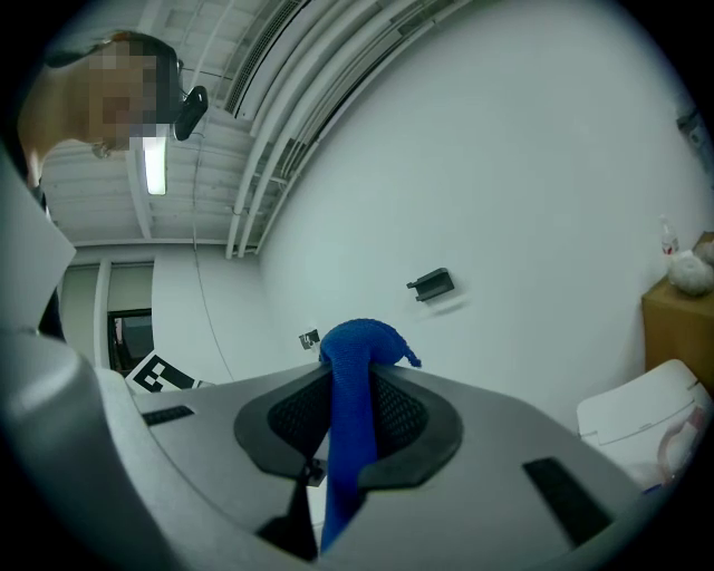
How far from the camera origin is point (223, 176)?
1.418 metres

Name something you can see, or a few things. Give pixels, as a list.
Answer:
- cloth (353, 407)

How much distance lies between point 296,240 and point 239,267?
135.3 cm

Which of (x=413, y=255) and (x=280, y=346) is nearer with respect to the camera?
(x=413, y=255)

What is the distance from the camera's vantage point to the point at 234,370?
5.734 feet

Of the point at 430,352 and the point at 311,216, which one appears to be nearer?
the point at 430,352

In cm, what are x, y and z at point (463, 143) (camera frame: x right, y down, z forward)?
(49.2, -62.0, 55.6)

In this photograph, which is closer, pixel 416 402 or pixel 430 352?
pixel 416 402

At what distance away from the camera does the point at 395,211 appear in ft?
2.774

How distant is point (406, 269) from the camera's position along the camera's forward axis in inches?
32.45

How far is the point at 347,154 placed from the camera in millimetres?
1061

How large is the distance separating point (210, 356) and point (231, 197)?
1.994 meters

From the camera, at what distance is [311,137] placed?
123.2 cm

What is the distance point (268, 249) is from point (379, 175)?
1.851 metres

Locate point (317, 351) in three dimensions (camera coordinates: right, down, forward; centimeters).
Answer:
(-33.4, 64.5, 144.1)

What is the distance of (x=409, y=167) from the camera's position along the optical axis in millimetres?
759

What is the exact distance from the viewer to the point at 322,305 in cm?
133.5

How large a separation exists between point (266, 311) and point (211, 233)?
141.3cm
